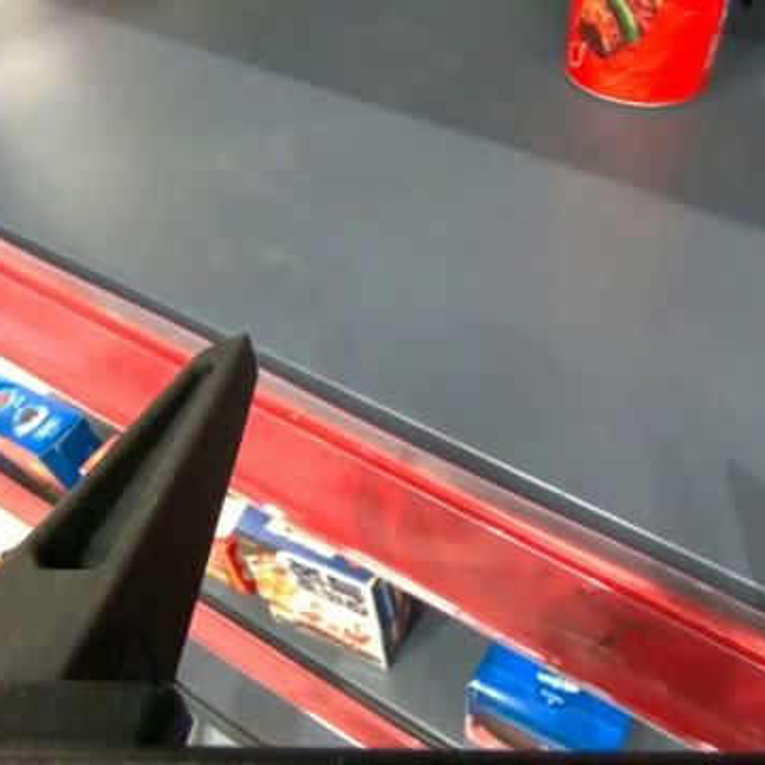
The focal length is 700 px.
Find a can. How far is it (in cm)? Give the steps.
Position in the image: (638, 41)
Edges: (566, 53), (715, 53)
Apparent span = 715 - 566 = 149 px
Actual span: about 6.1 cm
Distance = focal length * actual span / apparent span = 700 * 6.1 / 149 = 28.7 cm
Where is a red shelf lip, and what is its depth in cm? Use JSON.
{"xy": [723, 678], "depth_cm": 15.6}
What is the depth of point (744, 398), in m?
0.19
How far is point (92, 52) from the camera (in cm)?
29.7
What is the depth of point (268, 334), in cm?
19.8
